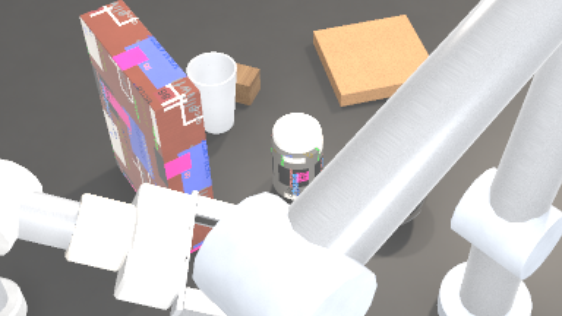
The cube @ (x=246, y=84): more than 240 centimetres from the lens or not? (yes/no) no
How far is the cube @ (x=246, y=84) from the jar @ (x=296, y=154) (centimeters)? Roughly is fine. As the crow flies, the cube @ (x=246, y=84) to the jar @ (x=296, y=154) is 22 centimetres.
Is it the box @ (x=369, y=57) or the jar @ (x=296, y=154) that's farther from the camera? For the box @ (x=369, y=57) versus the jar @ (x=296, y=154), the deeper object is the box.
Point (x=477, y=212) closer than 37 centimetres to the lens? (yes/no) no
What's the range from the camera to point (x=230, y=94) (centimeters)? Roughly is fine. The z-distance from the camera to point (x=230, y=94) is 122 centimetres.
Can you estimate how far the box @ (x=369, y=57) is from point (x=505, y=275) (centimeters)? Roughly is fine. The 3D distance between point (x=505, y=275) and the box @ (x=369, y=57) comes to 52 centimetres.
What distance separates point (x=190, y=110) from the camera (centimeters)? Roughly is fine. From where the picture was taken, point (x=190, y=110) is about 94 centimetres away.
